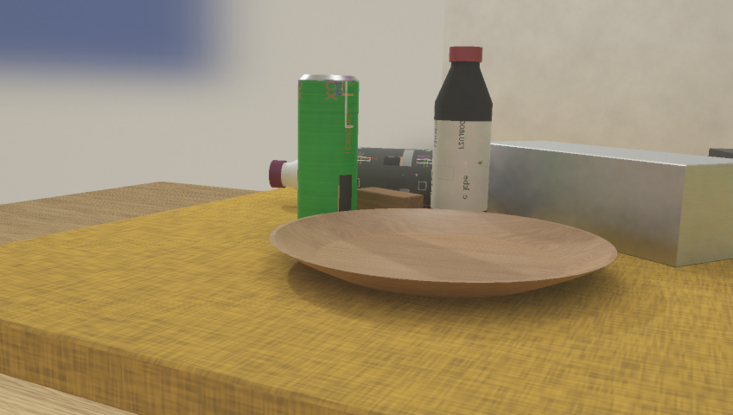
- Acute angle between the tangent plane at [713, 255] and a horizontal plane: 90°
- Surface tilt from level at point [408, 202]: 90°
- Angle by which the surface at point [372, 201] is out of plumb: 0°
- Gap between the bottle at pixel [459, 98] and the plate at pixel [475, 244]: 1.9 cm
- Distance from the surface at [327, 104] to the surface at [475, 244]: 16.9 cm
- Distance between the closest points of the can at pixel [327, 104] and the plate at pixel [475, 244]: 1.0 cm
